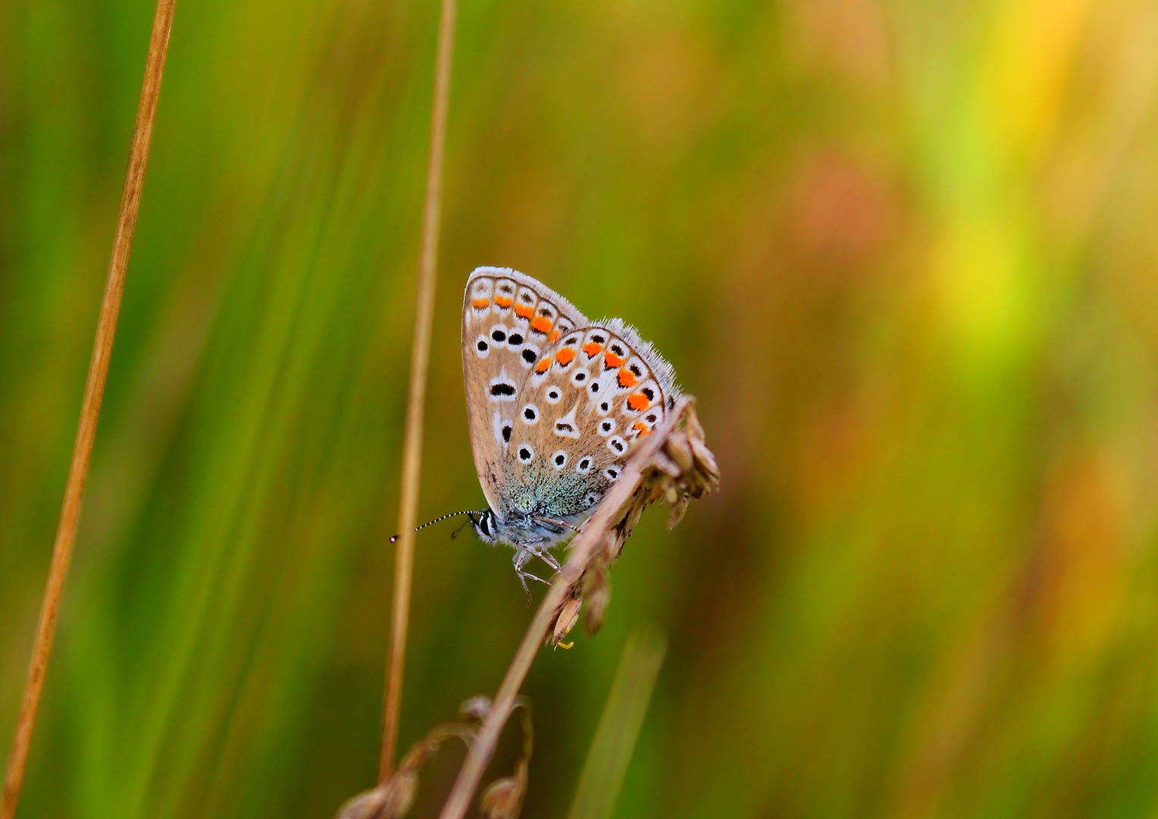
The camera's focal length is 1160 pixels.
What's the z-distance of the butterfly @ (x=550, y=409) from the camera in cm?
=> about 7.6 cm
